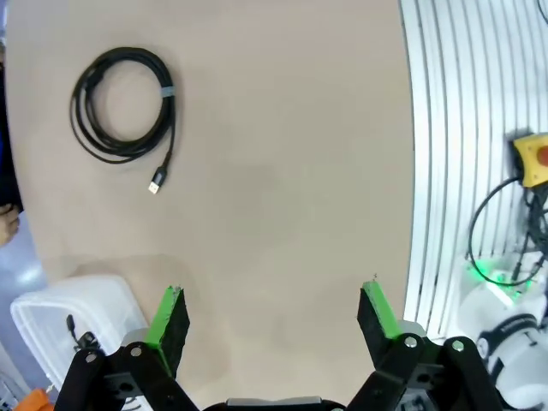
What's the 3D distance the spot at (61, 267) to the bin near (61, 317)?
4 in
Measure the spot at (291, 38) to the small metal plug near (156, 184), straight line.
9 in
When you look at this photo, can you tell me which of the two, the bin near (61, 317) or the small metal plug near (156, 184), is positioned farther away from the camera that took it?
the bin
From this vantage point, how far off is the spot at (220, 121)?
13 in
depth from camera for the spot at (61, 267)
17 in
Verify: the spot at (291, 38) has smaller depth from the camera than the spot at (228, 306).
yes
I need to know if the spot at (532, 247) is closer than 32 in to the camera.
yes
